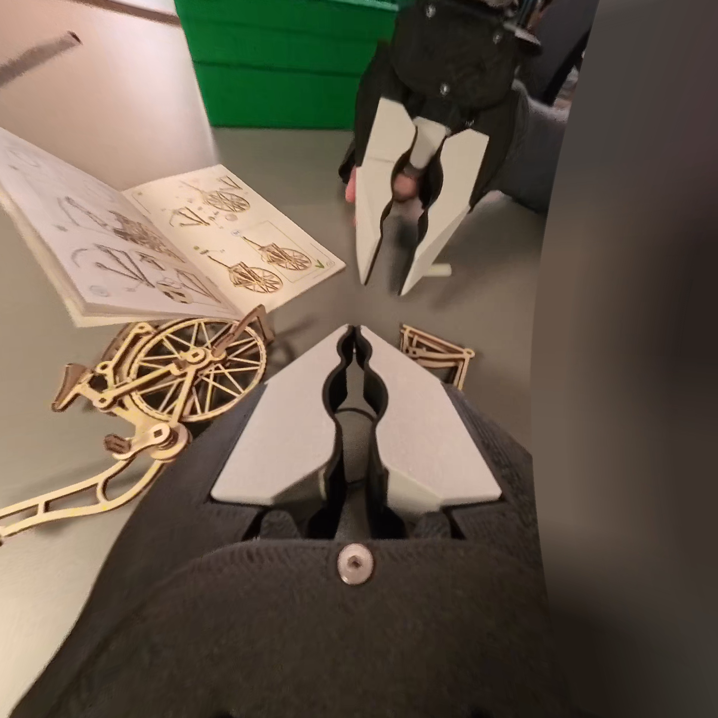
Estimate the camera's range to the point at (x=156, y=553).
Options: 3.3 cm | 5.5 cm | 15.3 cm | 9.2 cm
5.5 cm
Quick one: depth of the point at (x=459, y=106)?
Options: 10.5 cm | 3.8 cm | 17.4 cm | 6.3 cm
17.4 cm
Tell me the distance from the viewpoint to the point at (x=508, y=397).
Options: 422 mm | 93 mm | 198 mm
198 mm
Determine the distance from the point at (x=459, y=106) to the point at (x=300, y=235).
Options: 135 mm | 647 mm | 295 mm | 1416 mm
135 mm
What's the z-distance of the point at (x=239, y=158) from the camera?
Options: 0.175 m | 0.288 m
0.288 m
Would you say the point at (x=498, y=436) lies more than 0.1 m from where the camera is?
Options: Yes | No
No
